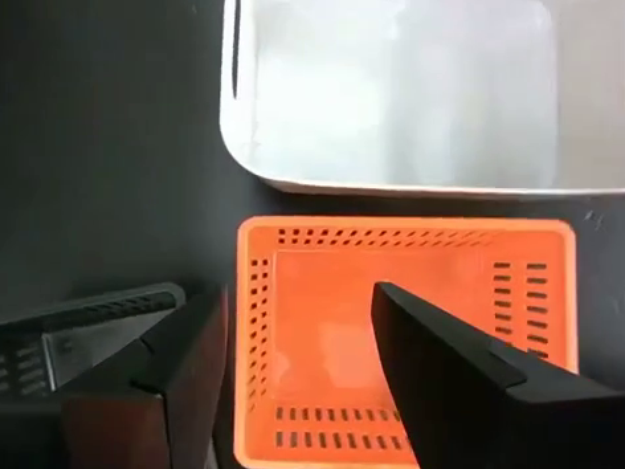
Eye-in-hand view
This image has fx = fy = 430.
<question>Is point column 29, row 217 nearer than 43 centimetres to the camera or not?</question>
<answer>yes</answer>
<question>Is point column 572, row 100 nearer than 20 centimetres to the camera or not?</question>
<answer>no</answer>
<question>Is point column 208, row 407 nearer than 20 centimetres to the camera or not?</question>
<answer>yes</answer>
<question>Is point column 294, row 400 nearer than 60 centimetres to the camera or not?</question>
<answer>yes</answer>
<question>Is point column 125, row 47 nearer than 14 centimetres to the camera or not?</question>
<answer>no</answer>
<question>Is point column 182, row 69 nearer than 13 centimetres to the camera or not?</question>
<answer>no</answer>
